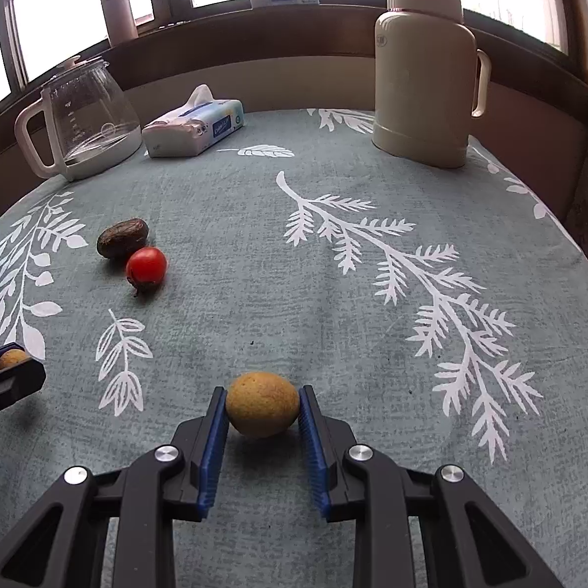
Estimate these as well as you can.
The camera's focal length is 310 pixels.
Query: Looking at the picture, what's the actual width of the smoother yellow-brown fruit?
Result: 0.027 m
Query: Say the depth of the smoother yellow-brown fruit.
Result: 0.104 m
